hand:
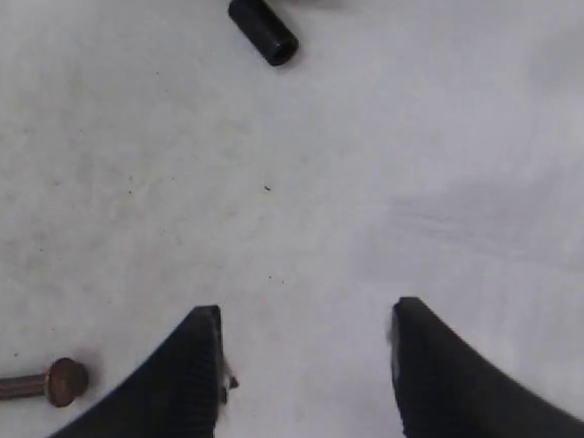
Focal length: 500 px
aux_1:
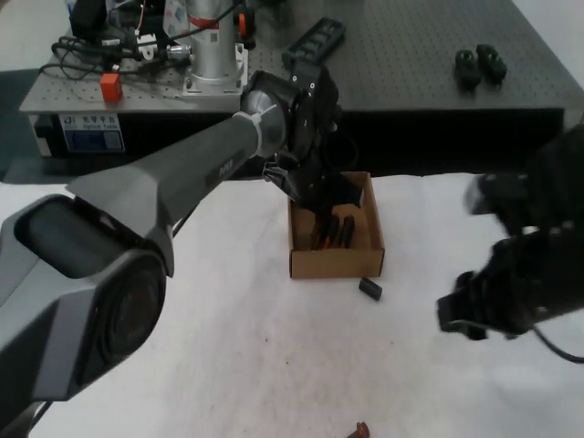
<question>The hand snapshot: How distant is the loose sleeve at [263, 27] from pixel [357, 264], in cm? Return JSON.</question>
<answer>{"answer_cm": 12.6}</answer>
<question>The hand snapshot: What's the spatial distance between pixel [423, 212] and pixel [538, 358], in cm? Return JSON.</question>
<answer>{"answer_cm": 8.0}</answer>
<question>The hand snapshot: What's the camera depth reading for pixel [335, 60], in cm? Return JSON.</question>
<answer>{"answer_cm": 26.0}</answer>
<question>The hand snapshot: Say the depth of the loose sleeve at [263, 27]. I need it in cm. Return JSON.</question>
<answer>{"answer_cm": 24.5}</answer>
